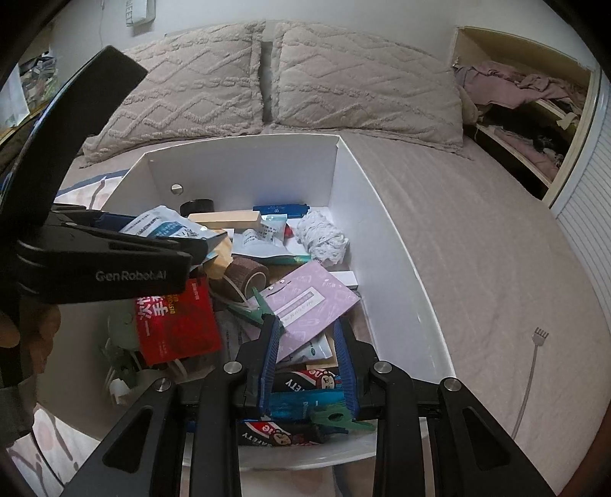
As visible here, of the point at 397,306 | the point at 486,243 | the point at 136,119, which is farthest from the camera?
the point at 136,119

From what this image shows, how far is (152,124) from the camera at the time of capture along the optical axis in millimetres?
489

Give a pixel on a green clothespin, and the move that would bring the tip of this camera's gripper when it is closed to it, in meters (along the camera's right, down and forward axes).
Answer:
[253, 310], offset (-0.045, 0.002, 0.058)

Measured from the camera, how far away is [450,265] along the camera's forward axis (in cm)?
30.6

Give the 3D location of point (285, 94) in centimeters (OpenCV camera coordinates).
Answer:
(-6.2, -46.4, 52.6)

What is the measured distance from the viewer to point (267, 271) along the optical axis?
220 millimetres

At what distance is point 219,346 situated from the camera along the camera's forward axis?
6.55 inches

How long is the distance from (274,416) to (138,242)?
0.445 ft

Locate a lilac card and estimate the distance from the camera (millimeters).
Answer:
(309, 301), 200 millimeters

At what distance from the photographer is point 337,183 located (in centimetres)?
28.7

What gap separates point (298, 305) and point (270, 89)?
0.66m

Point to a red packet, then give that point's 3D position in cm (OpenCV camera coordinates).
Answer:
(174, 321), at (-10.0, 4.3, 15.3)

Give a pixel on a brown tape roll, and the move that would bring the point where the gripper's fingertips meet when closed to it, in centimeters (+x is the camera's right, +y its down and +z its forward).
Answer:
(244, 273), offset (-5.7, -2.7, 7.3)

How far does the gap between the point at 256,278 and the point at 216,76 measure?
2.048 ft

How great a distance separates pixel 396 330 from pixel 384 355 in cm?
3.3

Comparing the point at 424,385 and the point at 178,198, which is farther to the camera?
the point at 178,198

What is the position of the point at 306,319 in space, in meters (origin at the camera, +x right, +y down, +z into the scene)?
(-0.001, 0.045, 0.187)

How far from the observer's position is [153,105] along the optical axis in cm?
45.5

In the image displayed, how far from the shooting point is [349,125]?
60.4 cm

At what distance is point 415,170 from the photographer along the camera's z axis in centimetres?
49.1

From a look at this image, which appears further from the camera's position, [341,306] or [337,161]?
[337,161]
